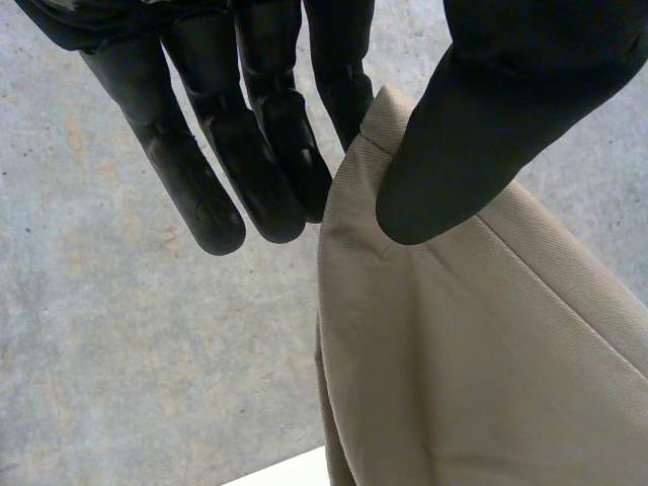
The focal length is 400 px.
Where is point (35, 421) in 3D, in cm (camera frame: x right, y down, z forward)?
(-42.8, 26.0, 58.3)

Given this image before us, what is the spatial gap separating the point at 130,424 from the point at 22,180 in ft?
1.339

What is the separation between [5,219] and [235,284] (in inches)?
13.90

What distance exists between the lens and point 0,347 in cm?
58.0

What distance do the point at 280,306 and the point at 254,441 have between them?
22.5 cm

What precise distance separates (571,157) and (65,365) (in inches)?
39.98

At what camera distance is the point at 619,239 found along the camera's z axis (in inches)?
33.42

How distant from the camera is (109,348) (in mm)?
611

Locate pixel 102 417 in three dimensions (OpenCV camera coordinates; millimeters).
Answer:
(-340, 262, 603)

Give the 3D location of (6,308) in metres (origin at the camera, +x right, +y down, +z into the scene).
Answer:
(-0.472, 0.092, 0.584)

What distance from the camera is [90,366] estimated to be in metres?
0.604

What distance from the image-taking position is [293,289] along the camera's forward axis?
2.238ft

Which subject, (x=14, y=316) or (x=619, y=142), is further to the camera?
(x=619, y=142)

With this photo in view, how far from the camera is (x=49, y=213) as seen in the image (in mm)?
604

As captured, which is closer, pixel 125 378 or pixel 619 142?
pixel 125 378

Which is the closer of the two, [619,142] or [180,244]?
[180,244]

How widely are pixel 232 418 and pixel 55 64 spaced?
0.628 m

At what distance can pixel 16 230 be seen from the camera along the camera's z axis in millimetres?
593

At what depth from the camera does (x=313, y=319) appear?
0.684 metres

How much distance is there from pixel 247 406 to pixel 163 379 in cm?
14.1

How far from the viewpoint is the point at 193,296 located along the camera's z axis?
644 millimetres
